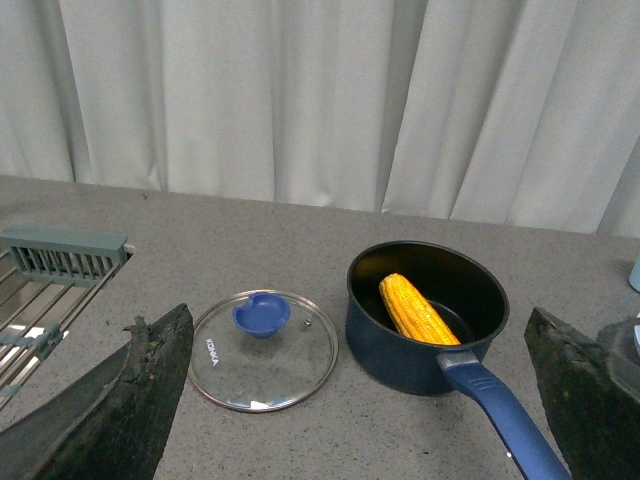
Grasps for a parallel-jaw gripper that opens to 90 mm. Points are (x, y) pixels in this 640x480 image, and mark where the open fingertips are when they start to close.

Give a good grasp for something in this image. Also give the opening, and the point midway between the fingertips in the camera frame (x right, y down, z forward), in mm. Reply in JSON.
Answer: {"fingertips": [[224, 335], [298, 331]], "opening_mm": 81, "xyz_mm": [-63, 96, 440]}

